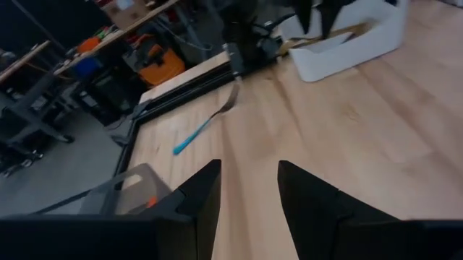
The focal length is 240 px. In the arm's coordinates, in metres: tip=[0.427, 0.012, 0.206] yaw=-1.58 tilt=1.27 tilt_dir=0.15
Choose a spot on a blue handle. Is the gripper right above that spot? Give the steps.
Blue handle: at (179, 148)
Where the gripper would land: below the image
Gap right in the image ≈ -0.231 m
Gap up in the image ≈ 0.292 m
Image right, in the arm's axes = (cos(yaw), sin(yaw)) = (cos(-1.58), sin(-1.58)) = (-0.009, -1.000)
Image up, in the arm's axes = (-sin(yaw), cos(yaw)) = (1.000, -0.009)
Move = gap right × image right + gap up × image up = -0.231 × (-0.009, -1.000) + 0.292 × (1.000, -0.009) = (0.294, 0.228) m
New position = tip + move = (0.427, 0.012) + (0.294, 0.228) = (0.721, 0.240) m
Length of the move = √(0.294² + 0.228²) = 0.372 m
Lined up (within 0.02 m)? 0.372 ≥ 0.02, so no
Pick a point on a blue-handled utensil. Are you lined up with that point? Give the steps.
Blue-handled utensil: at (230, 102)
Where the gripper would land: below the image
Gap right in the image ≈ -0.104 m
Gap up in the image ≈ 0.377 m
Image right, in the arm's axes = (cos(yaw), sin(yaw)) = (cos(-1.58), sin(-1.58)) = (-0.009, -1.000)
Image up, in the arm's axes = (-sin(yaw), cos(yaw)) = (1.000, -0.009)
Move = gap right × image right + gap up × image up = -0.104 × (-0.009, -1.000) + 0.377 × (1.000, -0.009) = (0.378, 0.101) m
New position = tip + move = (0.427, 0.012) + (0.378, 0.101) = (0.805, 0.113) m
Length of the move = √(0.378² + 0.101²) = 0.391 m
Lined up (within 0.02 m)? 0.391 ≥ 0.02, so no
